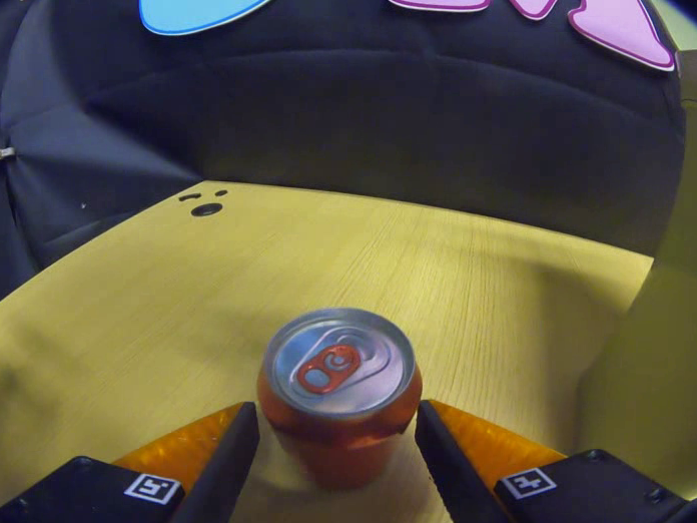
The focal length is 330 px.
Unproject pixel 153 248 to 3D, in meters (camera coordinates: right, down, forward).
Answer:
(-0.279, -0.024, 0.402)

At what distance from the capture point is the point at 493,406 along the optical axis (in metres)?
0.189

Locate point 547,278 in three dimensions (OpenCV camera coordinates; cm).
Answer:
(23.9, 1.9, 33.3)

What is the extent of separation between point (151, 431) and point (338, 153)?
1.493ft

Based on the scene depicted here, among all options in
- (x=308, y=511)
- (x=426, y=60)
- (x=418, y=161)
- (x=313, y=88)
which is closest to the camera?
(x=308, y=511)

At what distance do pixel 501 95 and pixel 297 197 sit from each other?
36.2 cm

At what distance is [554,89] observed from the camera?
263mm

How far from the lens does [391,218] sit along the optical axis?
456mm

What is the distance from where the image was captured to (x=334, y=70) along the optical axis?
1.142 feet

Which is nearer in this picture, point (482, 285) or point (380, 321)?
point (380, 321)

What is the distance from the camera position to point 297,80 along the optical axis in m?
0.374

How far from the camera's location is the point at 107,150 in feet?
1.730

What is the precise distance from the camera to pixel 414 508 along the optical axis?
0.415ft

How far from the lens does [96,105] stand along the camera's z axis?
46.1 cm

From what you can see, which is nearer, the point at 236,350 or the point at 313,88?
the point at 236,350

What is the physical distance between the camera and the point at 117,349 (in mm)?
241

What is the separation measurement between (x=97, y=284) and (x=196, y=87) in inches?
14.73

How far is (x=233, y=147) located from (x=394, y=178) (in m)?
0.284

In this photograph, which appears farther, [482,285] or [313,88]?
[313,88]

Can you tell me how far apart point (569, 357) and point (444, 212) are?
1.023 feet

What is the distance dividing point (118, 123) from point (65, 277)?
0.396 m

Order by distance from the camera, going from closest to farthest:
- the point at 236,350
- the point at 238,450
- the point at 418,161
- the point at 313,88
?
the point at 238,450
the point at 236,350
the point at 313,88
the point at 418,161

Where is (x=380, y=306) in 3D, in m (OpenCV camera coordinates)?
(0.029, 0.046, 0.291)
